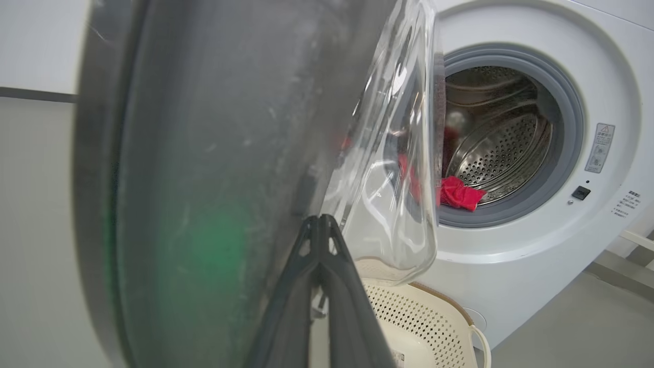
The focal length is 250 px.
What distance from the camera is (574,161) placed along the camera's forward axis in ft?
1.312

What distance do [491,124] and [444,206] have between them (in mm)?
341

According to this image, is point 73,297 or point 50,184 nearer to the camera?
point 73,297

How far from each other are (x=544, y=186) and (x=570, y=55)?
0.214m

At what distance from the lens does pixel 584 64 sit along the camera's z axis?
0.347 metres

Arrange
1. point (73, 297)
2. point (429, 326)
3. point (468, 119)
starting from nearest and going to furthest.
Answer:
point (73, 297) → point (429, 326) → point (468, 119)

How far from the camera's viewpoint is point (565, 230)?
43.6 centimetres

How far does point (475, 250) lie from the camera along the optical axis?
1.693 ft

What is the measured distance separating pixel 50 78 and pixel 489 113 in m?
1.777

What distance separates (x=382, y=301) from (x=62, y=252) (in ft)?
2.411

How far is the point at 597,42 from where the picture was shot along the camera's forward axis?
1.053ft

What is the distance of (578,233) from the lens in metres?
0.421

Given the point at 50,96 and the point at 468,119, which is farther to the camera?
the point at 50,96

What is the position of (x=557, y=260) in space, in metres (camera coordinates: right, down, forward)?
(0.434, 0.154, 0.449)

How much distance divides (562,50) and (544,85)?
0.175 ft

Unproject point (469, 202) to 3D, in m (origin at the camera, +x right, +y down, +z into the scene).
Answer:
(0.306, 0.052, 0.529)

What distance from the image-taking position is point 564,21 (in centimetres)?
32.7

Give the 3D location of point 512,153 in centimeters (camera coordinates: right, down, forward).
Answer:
(54.4, -7.3, 71.5)

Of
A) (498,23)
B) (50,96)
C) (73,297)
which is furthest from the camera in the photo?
(50,96)

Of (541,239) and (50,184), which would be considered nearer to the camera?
(541,239)

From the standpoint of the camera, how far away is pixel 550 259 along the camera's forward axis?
45.4 cm

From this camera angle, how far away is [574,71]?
35.7cm

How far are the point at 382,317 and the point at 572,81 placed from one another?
0.596 metres
